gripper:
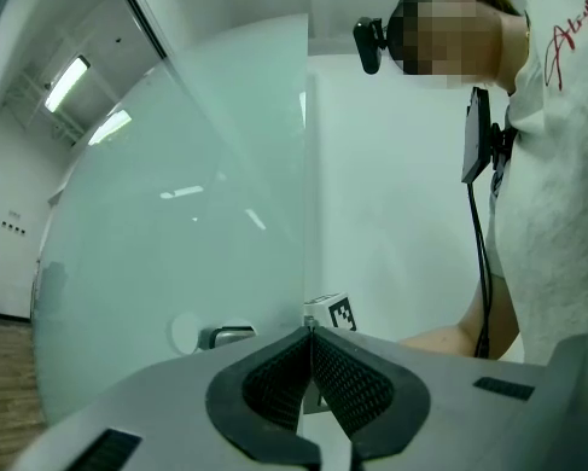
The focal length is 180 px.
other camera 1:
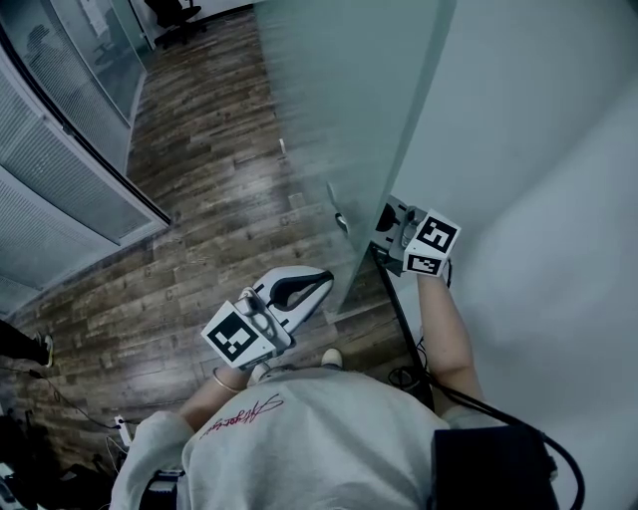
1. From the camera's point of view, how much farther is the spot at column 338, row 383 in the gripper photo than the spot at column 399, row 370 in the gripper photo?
~0.8 in.
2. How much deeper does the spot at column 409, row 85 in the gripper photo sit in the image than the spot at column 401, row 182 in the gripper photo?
~6.8 in.
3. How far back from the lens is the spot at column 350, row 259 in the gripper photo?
~19.6 in.
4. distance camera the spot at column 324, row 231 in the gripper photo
~20.9 in.
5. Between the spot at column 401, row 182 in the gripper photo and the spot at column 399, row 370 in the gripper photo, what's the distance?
~24.4 in.
